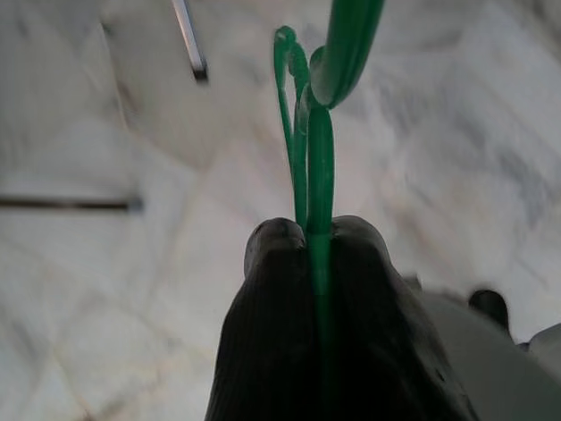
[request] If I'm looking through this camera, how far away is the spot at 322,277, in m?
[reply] Maybe 0.071 m.
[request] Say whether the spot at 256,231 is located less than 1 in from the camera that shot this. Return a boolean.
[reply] false
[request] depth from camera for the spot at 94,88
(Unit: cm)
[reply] 71.2 cm, roughly.
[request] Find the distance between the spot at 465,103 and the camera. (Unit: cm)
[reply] The depth is 64.5 cm.
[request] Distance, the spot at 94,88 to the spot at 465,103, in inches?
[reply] Estimated: 27.8 in.
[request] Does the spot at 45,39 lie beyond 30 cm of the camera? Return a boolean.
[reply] true
